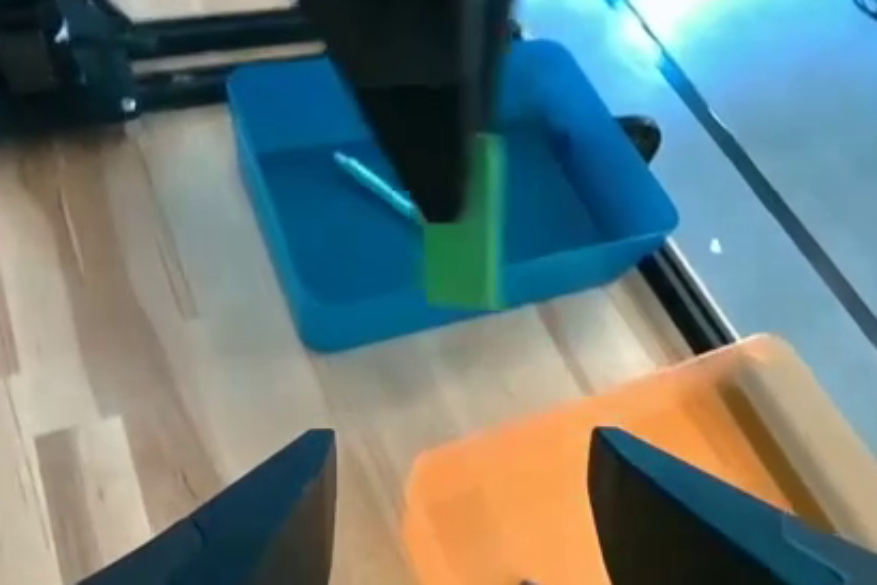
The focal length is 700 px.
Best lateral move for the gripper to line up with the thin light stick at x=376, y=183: left.
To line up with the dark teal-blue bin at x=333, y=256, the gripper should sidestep left.
